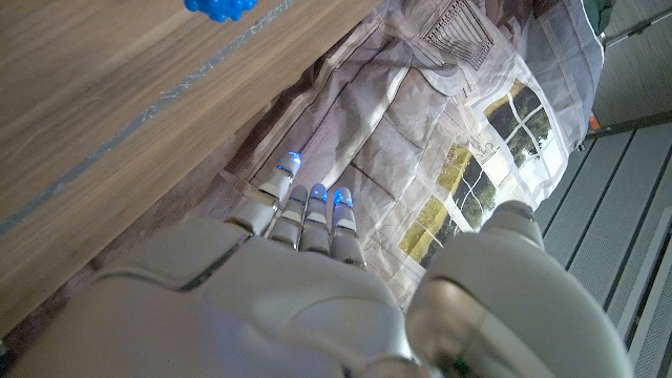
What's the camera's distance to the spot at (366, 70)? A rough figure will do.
63 centimeters
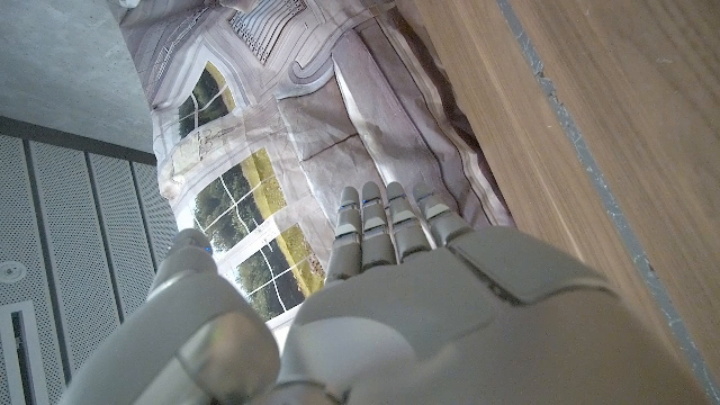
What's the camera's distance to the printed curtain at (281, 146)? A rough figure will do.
60 centimeters
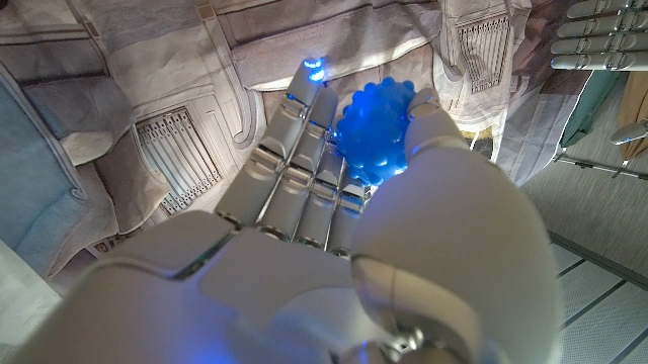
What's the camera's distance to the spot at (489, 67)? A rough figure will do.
71 centimeters
